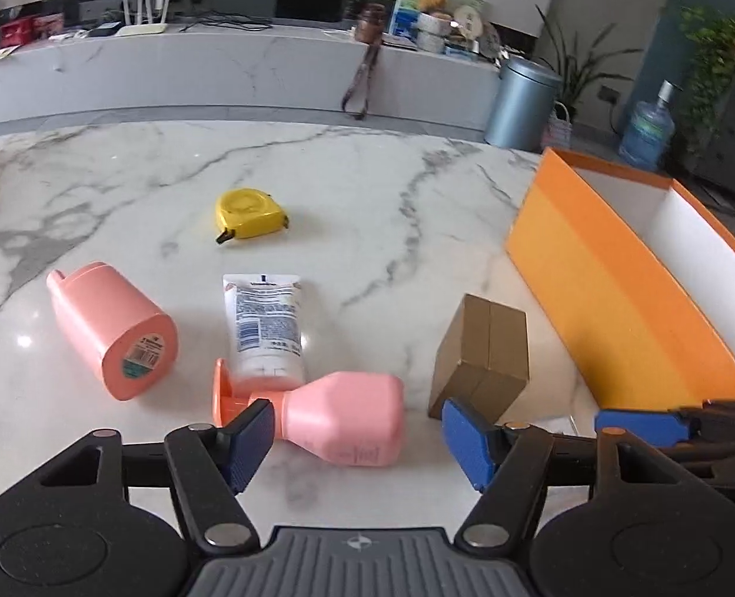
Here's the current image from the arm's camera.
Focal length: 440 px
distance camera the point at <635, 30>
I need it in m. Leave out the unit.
1.81

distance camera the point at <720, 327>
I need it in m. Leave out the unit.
0.37

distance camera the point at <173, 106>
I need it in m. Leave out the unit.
1.52

